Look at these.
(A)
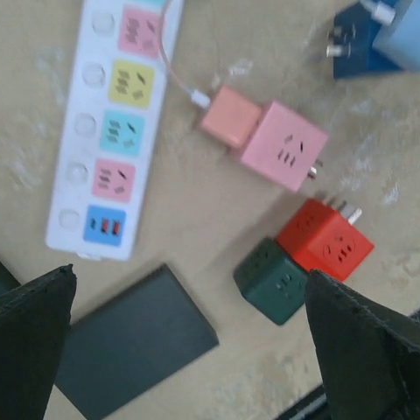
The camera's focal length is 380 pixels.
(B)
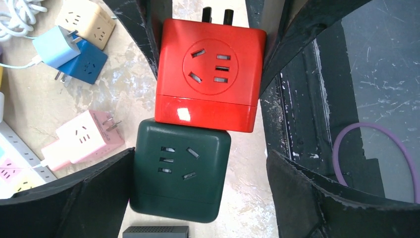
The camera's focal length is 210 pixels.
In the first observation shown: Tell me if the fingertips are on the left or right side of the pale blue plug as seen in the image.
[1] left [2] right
[1] left

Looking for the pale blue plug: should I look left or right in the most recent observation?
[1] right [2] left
[2] left

